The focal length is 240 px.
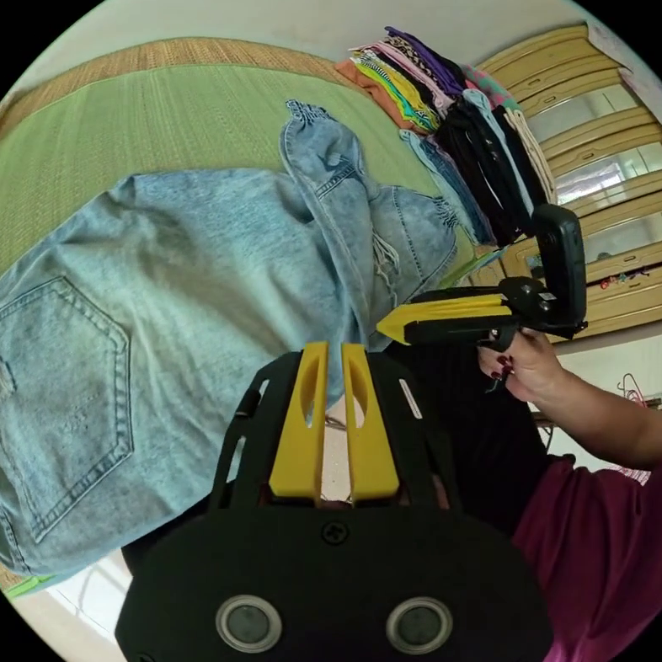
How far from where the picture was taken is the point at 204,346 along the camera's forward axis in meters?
0.282

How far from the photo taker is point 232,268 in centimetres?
33.8

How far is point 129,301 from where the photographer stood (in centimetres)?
24.1

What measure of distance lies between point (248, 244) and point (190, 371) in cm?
21.3

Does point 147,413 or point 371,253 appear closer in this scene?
point 147,413

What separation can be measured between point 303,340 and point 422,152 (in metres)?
1.036

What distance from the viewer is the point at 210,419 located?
10.37 inches

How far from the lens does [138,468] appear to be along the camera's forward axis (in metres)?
0.202

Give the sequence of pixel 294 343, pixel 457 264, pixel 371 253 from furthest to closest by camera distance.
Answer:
pixel 457 264
pixel 371 253
pixel 294 343

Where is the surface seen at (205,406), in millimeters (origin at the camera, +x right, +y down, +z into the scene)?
(-160, 92, 266)

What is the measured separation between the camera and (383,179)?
0.665 m

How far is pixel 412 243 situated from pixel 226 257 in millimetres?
492

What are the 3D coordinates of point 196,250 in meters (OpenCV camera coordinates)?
(-0.199, -0.123, 0.312)

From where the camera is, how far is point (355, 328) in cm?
40.7

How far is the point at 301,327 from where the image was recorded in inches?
14.52

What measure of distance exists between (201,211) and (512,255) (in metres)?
2.297

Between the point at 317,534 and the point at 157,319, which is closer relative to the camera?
the point at 317,534

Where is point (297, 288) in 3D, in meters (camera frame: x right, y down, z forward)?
(-0.054, -0.069, 0.381)

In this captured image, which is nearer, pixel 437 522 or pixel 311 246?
pixel 437 522

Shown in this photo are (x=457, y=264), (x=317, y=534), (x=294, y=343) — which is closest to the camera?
(x=317, y=534)

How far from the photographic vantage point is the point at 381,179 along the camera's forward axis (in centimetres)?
65.8

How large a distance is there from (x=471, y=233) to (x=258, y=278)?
978 millimetres

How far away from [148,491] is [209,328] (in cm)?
23.1
